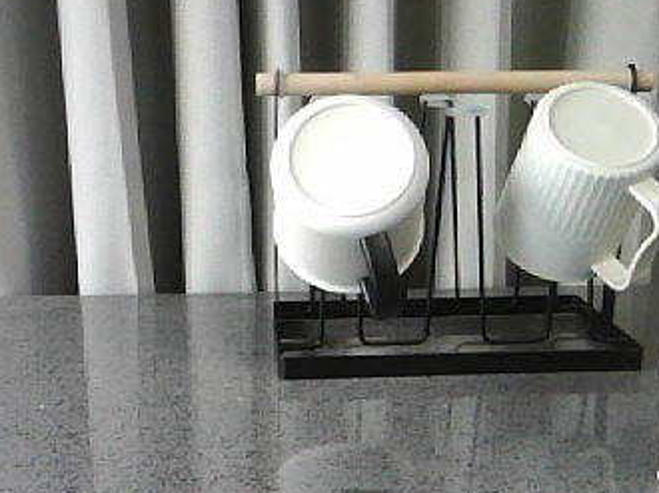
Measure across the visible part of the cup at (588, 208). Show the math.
Physical size ≈ 11.3 cm
Edges: (561, 280), (633, 96)
Size in pixels = sqrt((633 - 561)^2 + (280 - 96)^2) = 198 px
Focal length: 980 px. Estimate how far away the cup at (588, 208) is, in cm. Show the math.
Distance from the camera = focal length * physical size / size in pixels = 980 * 11.3 / 198 = 55.9 cm
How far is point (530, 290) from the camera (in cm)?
76.4
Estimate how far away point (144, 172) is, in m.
0.763
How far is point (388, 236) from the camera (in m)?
0.527
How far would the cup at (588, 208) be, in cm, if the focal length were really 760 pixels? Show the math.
Distance from the camera = focal length * physical size / size in pixels = 760 * 11.3 / 198 = 43.4 cm
